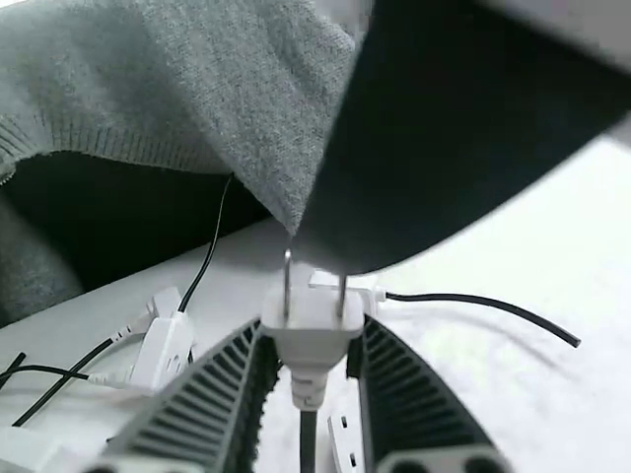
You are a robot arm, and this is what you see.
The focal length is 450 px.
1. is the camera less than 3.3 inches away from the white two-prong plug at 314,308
No
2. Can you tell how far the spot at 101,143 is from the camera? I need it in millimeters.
It's about 335 millimeters away.
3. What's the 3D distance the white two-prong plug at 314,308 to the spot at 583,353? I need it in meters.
0.207 meters
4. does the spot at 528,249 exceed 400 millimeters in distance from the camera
No
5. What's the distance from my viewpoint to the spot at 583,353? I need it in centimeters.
Close to 24.5 centimeters.
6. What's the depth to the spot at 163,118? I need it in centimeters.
33.6 centimeters or so.
